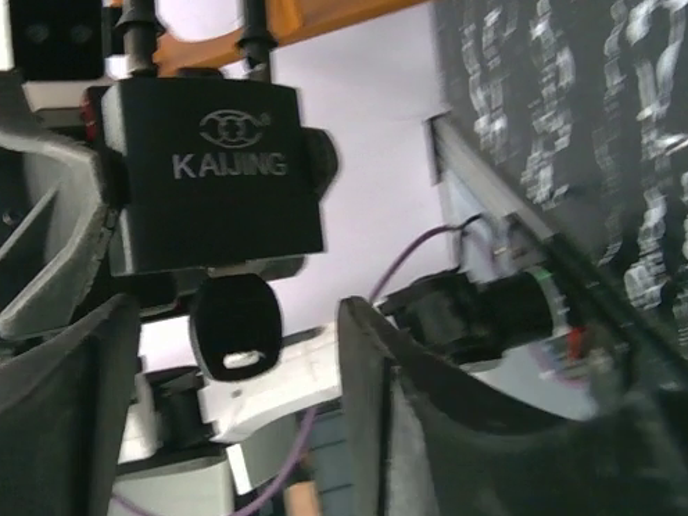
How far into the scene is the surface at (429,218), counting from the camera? Roughly 87.6 cm from the viewpoint.
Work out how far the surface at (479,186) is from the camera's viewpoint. 68.1 cm or so.
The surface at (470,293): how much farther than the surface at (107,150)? My estimate is 39.0 cm.
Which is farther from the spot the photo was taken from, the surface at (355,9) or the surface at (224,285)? The surface at (355,9) is farther.
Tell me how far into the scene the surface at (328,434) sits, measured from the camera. 285.5 cm, roughly.
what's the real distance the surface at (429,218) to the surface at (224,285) I'd say 73.9 cm.
